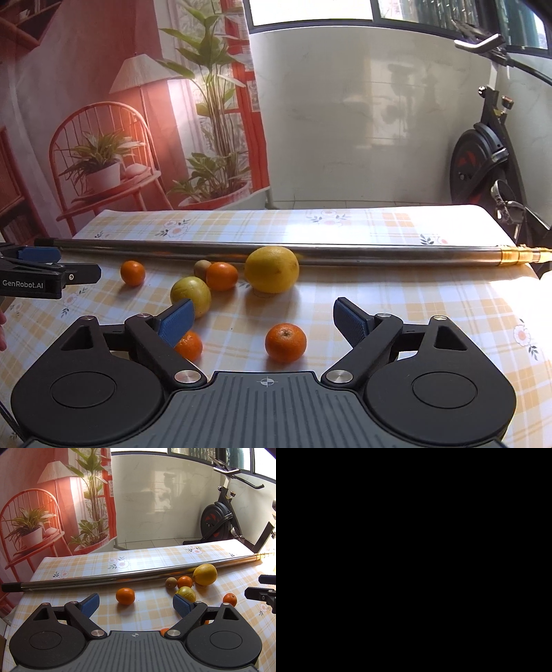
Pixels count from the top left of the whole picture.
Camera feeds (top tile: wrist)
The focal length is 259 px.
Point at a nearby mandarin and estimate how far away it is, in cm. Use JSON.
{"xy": [285, 342], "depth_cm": 21.1}
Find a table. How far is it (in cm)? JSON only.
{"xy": [397, 296], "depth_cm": 26.0}
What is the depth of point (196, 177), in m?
1.033
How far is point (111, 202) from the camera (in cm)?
86.2
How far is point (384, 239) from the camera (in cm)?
34.8
